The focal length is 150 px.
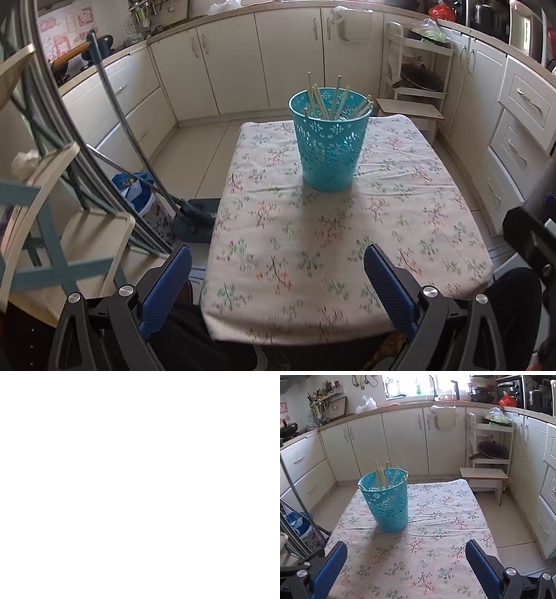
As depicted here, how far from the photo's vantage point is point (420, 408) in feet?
3.718

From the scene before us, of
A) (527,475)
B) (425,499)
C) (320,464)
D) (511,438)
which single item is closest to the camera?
(425,499)

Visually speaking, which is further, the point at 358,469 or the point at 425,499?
the point at 358,469

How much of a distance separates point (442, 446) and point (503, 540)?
0.932 metres

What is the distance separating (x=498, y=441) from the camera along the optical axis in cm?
115.1

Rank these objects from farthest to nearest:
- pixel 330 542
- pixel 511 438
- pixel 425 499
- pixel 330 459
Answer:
1. pixel 330 459
2. pixel 511 438
3. pixel 425 499
4. pixel 330 542

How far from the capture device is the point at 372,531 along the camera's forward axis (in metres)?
0.426

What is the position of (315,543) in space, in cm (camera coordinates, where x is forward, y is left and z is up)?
(71.7, 66.3, -35.0)

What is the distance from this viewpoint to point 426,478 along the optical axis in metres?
1.498

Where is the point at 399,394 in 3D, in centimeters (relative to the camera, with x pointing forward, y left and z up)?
(155.3, 20.4, 117.3)

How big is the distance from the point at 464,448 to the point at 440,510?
981 millimetres

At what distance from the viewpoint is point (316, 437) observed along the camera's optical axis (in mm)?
1219

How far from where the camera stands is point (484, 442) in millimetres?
1159

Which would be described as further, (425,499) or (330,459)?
(330,459)

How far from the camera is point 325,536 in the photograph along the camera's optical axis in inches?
35.17

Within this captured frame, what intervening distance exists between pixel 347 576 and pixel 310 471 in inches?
51.14

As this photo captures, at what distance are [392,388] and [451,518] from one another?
1.762 meters

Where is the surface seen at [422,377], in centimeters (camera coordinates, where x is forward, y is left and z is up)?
(140.9, -8.5, 134.0)

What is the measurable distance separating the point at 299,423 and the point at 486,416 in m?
2.186

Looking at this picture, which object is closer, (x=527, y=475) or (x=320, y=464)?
(x=527, y=475)

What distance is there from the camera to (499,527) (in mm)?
886

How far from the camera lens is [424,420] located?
1.185 metres

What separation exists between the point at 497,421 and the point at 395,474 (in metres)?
0.947
